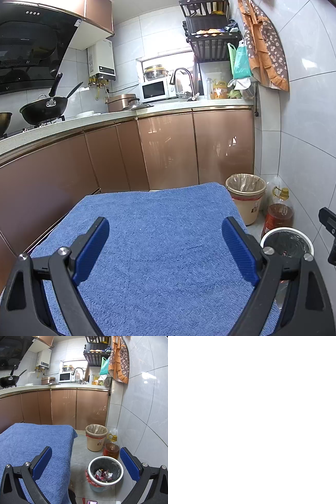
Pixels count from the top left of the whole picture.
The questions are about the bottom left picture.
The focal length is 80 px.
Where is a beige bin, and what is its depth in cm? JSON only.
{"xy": [96, 438], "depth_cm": 87.1}
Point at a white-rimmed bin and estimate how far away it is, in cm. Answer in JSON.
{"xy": [105, 472], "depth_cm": 54.0}
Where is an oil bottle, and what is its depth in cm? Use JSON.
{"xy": [111, 449], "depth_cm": 70.5}
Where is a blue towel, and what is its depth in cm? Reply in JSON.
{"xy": [32, 439], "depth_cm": 37.9}
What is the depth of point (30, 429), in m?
0.470
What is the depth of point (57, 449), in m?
0.339
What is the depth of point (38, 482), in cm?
17.4
